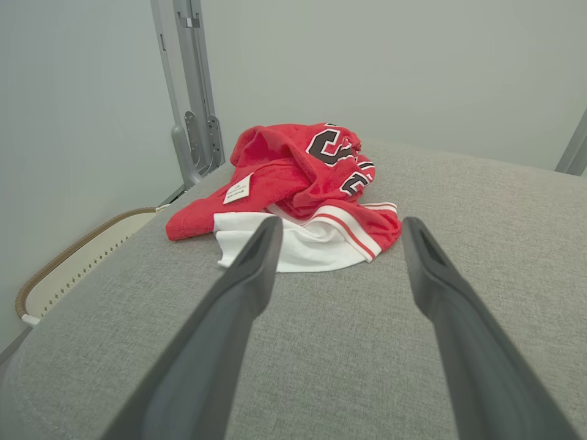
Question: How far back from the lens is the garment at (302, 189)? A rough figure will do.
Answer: 27 centimetres

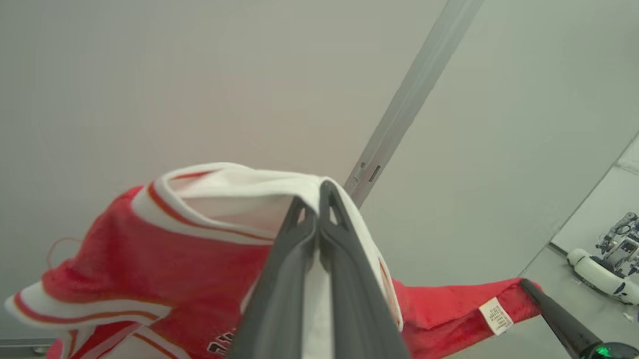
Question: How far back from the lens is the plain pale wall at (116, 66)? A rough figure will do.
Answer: 27 centimetres

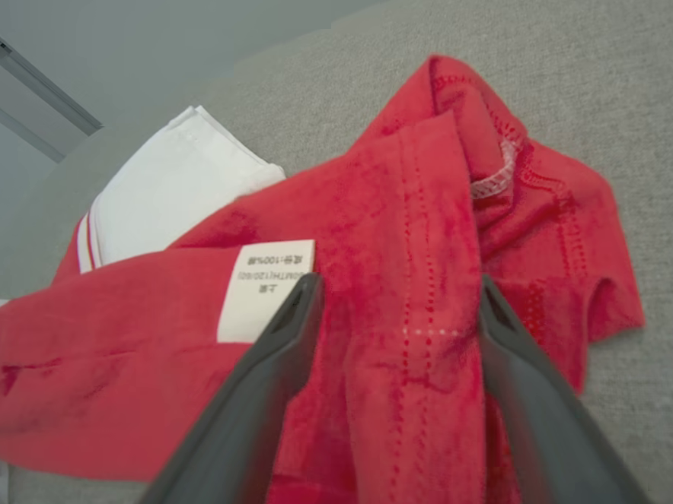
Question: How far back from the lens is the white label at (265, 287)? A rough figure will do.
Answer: 12 centimetres

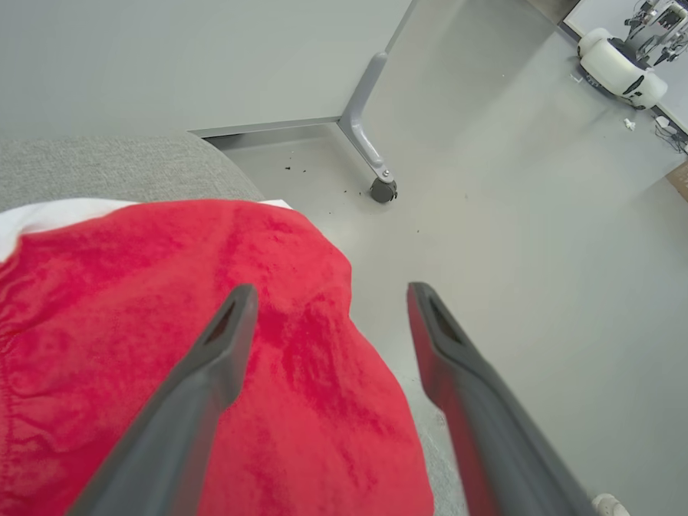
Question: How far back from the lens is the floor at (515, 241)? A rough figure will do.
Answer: 108 centimetres

